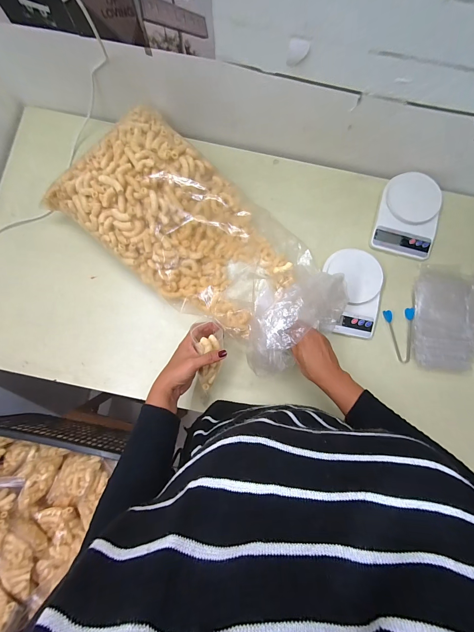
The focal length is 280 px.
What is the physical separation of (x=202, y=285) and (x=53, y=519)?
57.6cm

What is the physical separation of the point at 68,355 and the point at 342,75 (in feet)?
2.361

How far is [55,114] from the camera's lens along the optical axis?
0.633 metres

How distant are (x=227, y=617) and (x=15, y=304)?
686mm

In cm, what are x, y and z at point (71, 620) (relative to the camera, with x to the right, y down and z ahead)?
(-8.9, 16.5, 15.3)

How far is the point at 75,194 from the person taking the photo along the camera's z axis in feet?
1.725

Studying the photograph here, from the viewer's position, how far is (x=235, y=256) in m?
0.620

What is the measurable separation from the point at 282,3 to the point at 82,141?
1.566 feet

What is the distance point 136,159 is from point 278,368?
44.4cm

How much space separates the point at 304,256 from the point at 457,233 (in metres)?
0.395

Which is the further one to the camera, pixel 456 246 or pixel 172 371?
pixel 456 246

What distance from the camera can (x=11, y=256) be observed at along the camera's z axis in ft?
2.038

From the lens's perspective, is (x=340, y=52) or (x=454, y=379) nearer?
(x=340, y=52)

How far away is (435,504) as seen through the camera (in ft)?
0.675

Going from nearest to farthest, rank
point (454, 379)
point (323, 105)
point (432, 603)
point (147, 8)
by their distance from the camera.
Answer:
1. point (432, 603)
2. point (147, 8)
3. point (323, 105)
4. point (454, 379)

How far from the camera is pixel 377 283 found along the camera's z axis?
58.7 centimetres

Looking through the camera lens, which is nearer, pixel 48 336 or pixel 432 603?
pixel 432 603

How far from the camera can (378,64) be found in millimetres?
426

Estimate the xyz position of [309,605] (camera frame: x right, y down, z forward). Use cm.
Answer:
(3.9, 15.7, 15.4)

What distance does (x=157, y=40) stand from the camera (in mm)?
459

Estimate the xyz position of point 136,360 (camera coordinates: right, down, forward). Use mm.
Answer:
(-210, 93, 594)

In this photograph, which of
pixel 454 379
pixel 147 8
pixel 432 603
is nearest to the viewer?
pixel 432 603

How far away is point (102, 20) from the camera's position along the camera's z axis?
441 millimetres
